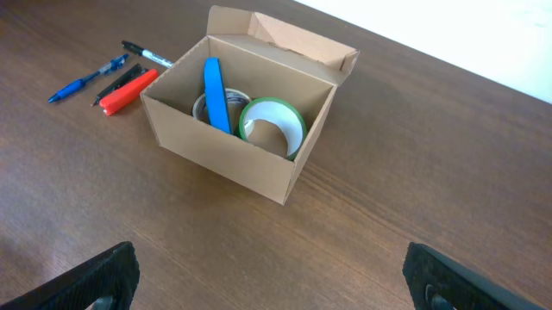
How far to go forward till I'm level with the masking-tape roll @ (269, 108) (m)? Answer in JSON.
Answer: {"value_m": 0.296}
How much left-right adjustment before the fingers are lined up with the masking-tape roll @ (269, 108) (m)? Answer in JSON. Use signs: + is left.
Answer: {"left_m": 0.007}
